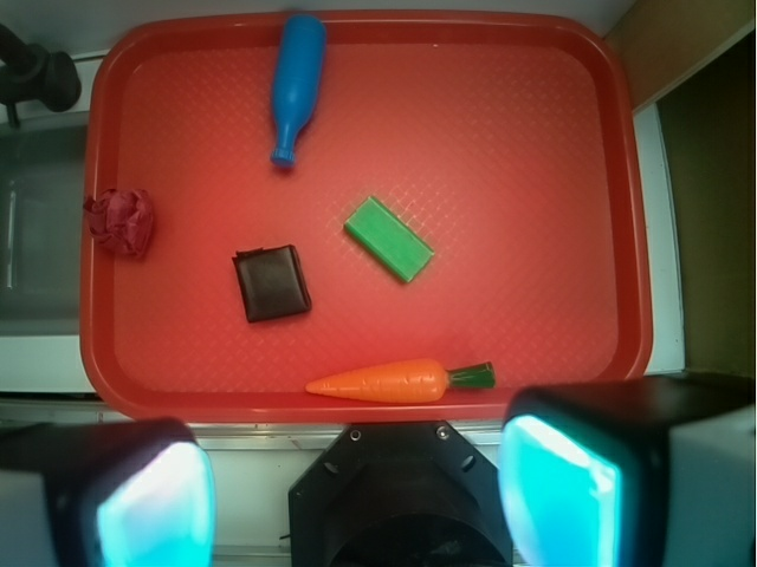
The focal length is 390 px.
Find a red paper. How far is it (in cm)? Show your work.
Pixel: (122, 220)
Endpoints: (86, 223), (153, 223)
Span in the image = 153 − 86 = 67 px
Physical span ≈ 4.4 cm
Distance from the camera = focal length × physical span ÷ span in the image = 390 × 4.4 ÷ 67 = 25.6 cm
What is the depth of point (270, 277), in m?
0.267
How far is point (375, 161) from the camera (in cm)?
28.7
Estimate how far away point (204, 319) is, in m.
0.276
